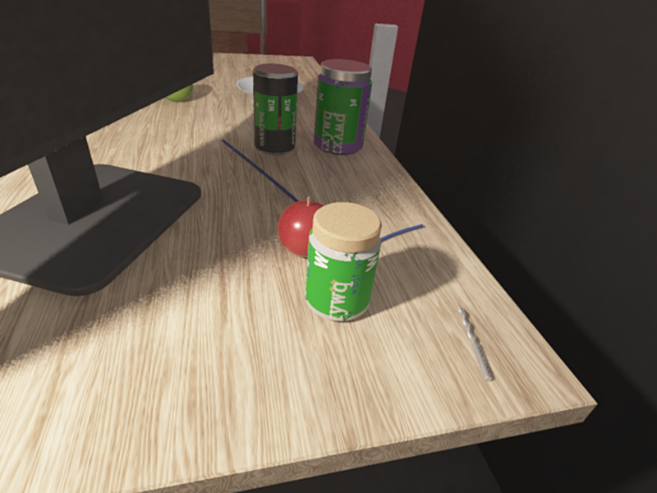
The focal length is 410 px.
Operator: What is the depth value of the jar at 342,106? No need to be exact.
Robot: The depth is 62 centimeters.
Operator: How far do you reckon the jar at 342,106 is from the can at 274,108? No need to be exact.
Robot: Estimated: 10 centimeters.
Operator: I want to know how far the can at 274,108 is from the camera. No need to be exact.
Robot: It's roughly 60 centimeters from the lens.
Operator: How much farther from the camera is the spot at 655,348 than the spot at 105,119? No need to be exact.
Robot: Around 16 centimeters deeper.
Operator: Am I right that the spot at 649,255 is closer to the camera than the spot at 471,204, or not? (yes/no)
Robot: yes
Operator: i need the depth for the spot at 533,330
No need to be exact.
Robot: 39 centimeters, roughly.
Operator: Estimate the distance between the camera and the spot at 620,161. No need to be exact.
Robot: I'd say 64 centimeters.
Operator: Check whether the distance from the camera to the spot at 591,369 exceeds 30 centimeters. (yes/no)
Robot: yes
